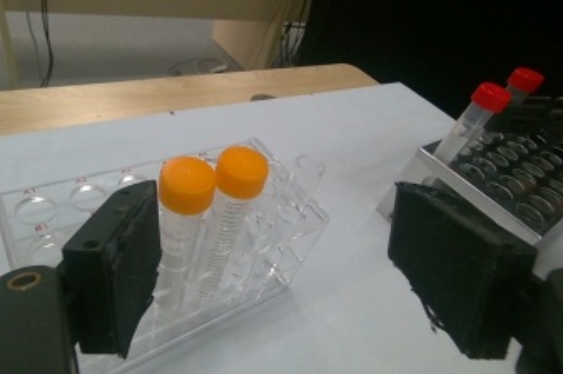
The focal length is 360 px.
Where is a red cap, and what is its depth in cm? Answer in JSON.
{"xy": [490, 96], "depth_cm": 24.2}
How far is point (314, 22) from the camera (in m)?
1.44
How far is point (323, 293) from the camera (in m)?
0.26
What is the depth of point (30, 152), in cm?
28.9
